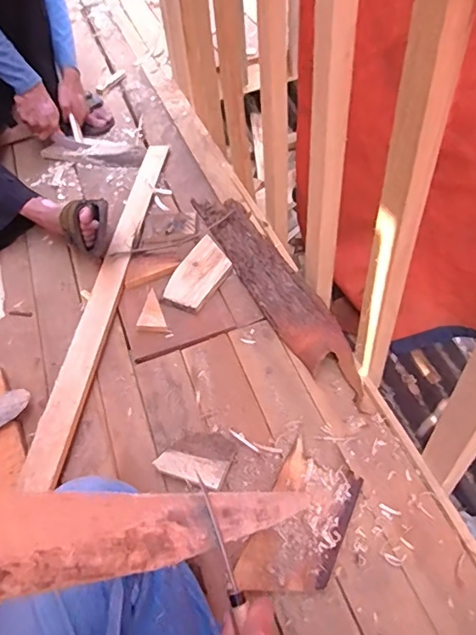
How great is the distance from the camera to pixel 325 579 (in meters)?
0.663

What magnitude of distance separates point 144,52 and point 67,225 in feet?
3.272

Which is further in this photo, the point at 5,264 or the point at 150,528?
the point at 5,264

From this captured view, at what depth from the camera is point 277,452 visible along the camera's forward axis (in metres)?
0.775

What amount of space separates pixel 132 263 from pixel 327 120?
49.7cm

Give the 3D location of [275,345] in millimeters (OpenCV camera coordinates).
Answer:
(67, 49, 901)

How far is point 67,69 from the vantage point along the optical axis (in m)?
1.284

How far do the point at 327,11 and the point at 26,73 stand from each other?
855 millimetres

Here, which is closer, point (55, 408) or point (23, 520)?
point (23, 520)

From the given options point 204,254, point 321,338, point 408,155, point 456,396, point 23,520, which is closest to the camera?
point 23,520

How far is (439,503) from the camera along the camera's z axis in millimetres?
714

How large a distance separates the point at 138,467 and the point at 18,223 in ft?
2.137

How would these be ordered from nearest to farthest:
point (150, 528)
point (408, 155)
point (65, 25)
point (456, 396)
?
point (150, 528) → point (408, 155) → point (456, 396) → point (65, 25)

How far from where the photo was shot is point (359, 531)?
69.7 cm

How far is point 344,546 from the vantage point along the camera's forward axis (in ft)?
2.265

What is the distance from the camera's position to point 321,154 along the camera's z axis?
0.749 m

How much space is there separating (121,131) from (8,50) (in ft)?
1.084

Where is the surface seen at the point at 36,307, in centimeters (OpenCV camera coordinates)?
(-39.6, -1.9, 99.8)

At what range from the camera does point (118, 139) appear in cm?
138.0

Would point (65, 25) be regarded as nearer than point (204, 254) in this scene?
No

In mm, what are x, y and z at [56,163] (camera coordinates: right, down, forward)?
(-469, -396, 1316)

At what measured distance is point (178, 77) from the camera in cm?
149.0

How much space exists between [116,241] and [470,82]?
2.577 ft
